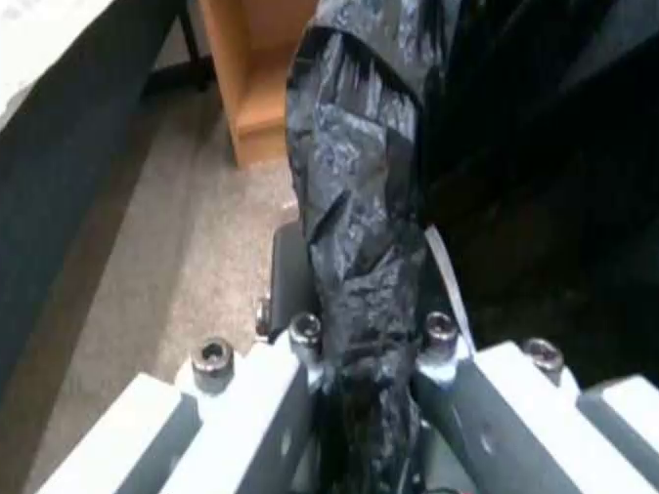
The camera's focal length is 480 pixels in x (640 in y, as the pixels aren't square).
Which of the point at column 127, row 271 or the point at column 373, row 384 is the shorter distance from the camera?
point at column 373, row 384
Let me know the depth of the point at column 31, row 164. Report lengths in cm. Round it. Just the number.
44
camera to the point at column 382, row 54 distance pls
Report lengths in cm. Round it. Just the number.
10
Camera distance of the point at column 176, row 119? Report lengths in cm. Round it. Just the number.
110
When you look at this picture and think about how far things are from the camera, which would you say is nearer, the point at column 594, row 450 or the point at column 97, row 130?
point at column 594, row 450
